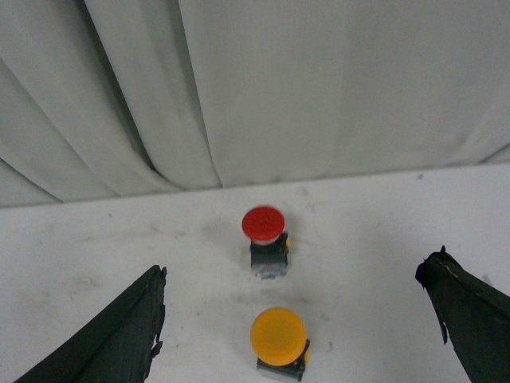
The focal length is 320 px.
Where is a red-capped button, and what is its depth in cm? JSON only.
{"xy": [263, 223], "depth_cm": 27.7}
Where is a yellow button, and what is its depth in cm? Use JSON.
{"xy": [279, 331], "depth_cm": 21.5}
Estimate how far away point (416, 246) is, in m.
0.326
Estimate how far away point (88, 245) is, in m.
0.381
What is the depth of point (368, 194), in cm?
37.8
